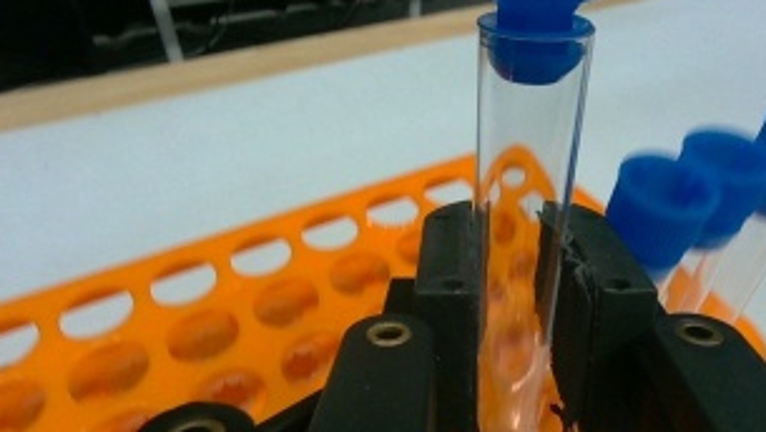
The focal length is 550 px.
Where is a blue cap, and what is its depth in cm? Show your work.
Pixel: (739, 162)
Edges: (722, 129), (741, 225)
Size in the image = sqrt((741 - 722)^2 + (225 - 129)^2) = 98 px
Real size: about 1.8 cm
Depth = focal length * real size / size in the image = 550 * 1.8 / 98 = 10.1 cm
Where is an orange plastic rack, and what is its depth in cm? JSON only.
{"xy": [209, 322], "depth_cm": 14.9}
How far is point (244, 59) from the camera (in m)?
0.423
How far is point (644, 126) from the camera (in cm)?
33.3
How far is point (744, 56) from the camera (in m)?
0.425
